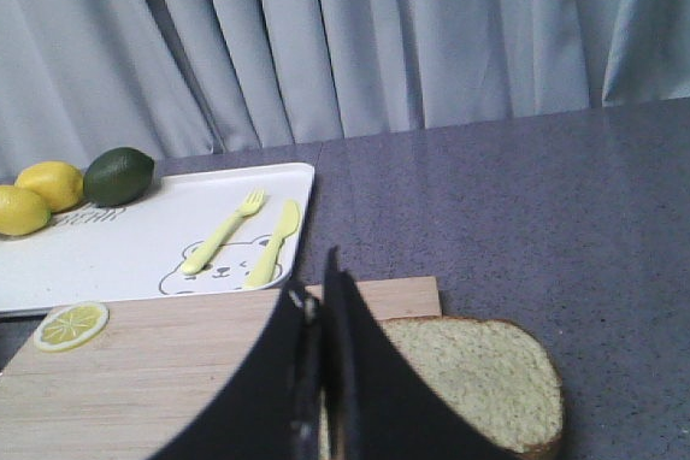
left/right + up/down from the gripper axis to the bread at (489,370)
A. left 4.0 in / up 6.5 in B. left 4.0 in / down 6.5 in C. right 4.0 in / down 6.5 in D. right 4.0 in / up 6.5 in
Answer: C
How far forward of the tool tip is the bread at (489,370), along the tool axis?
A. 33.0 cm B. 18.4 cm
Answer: B
